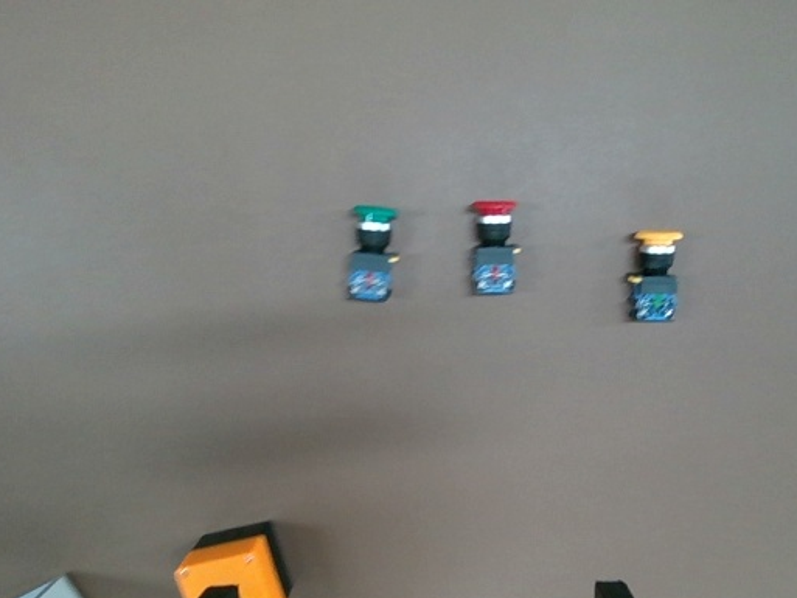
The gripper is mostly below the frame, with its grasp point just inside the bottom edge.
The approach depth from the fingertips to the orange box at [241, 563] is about 351mm.
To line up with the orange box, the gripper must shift left.
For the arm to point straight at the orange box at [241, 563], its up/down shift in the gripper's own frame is 147mm down.
